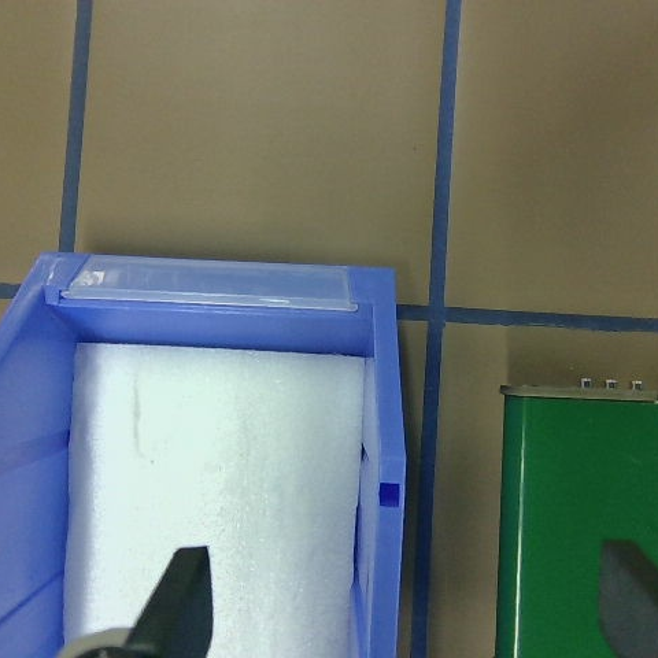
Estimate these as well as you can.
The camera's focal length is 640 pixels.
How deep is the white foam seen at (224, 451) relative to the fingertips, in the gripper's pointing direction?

8.3 in.

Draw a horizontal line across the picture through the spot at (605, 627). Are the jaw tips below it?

No.

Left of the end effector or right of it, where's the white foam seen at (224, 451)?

Left.

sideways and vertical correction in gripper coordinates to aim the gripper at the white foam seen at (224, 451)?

3.5 in left, 1.5 in down.

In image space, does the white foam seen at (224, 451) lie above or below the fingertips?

Above.

